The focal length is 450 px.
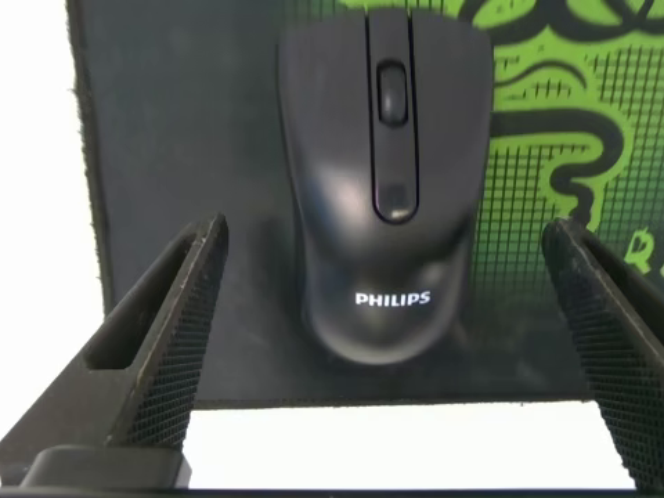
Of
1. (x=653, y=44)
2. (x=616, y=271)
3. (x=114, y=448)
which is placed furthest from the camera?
(x=653, y=44)

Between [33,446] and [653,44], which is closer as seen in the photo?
[33,446]

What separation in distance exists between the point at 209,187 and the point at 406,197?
0.07 m

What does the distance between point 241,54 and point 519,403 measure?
16.1 cm

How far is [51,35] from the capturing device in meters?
0.13

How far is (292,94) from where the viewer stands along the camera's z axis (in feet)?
0.37

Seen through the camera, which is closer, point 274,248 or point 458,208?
point 458,208

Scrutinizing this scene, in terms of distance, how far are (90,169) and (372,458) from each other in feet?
0.49

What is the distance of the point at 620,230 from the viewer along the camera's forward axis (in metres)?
0.15

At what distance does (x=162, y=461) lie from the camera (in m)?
0.06

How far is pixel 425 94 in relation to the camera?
108 mm

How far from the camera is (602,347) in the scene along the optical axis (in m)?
0.09

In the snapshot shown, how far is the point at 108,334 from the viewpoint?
0.09 metres

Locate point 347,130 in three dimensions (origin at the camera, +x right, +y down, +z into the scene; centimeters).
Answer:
(0.4, -2.9, 10.9)

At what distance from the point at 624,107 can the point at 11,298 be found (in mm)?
216

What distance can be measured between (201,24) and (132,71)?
0.03m

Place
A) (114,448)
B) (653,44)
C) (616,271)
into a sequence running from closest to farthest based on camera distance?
1. (114,448)
2. (616,271)
3. (653,44)

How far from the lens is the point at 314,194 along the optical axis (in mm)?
114

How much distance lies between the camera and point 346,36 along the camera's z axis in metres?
0.11

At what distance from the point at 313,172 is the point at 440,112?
3.5 cm

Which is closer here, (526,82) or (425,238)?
(425,238)

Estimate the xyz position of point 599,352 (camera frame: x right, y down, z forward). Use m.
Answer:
(0.058, 0.022, 0.094)

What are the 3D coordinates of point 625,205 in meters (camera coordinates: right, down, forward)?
(0.103, -0.015, 0.151)
